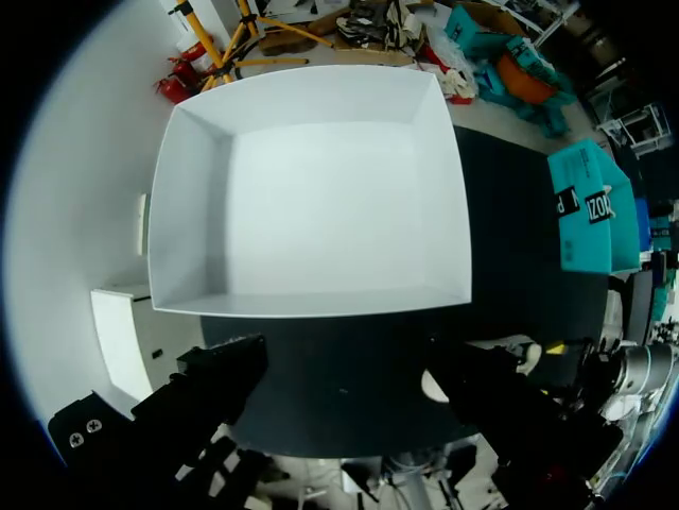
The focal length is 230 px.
**Checking: how far is pixel (203, 274) from my camera right now, in centimeters? Tell me briefly.**
Somewhere near 33.7 cm.

**Length of the straight line joining pixel (203, 274) and pixel (472, 208), in centimeters? Tell me briefly.**
48.8 cm

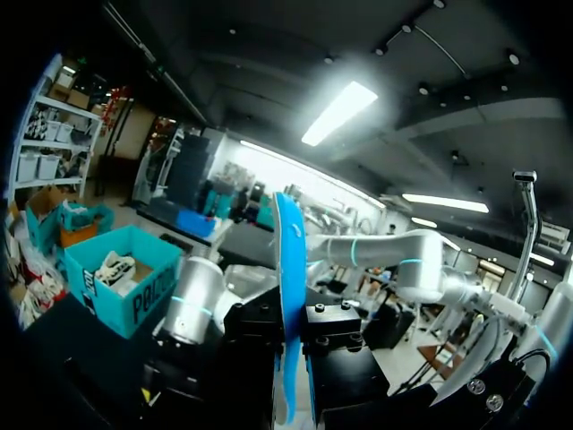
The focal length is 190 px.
**Checking: how far is pixel (182, 240) from my camera right now, in centimeters? Tell me briefly.**
Somewhere near 134.8 cm.

**Length of the straight line joining pixel (249, 94) and pixel (182, 240), in centimeters? Tell me briefly.**
319.4 cm

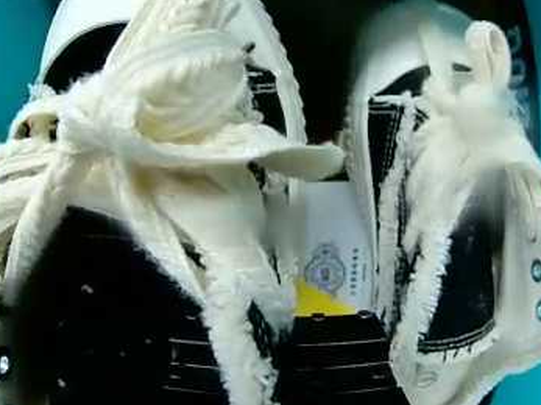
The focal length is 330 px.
**Checking: how far is pixel (376, 139) from my camera right now, in centimeters? Tell me briefly.**
Somewhere near 13.3 cm.

**Length of the straight line joining pixel (331, 44) and pixel (527, 100), in centimeters? Tell me briefly.**
13.4 cm

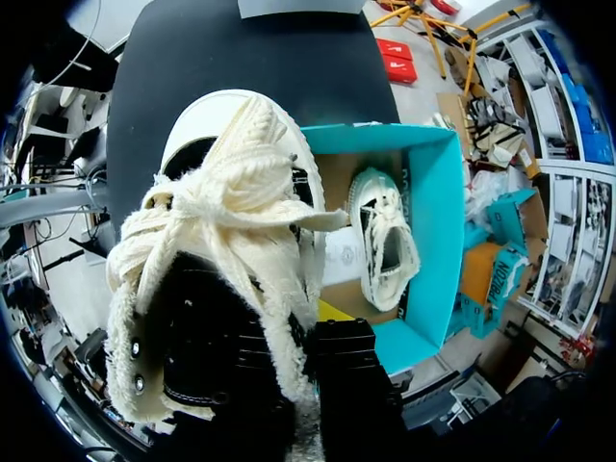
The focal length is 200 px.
**Checking: how far is pixel (310, 80) from my camera right now, in centimeters? Tell me briefly.**
Somewhere near 31.8 cm.

**Length of the straight line joining pixel (296, 120) and pixel (464, 159), in centimeters? Tell me briefly.**
136.4 cm

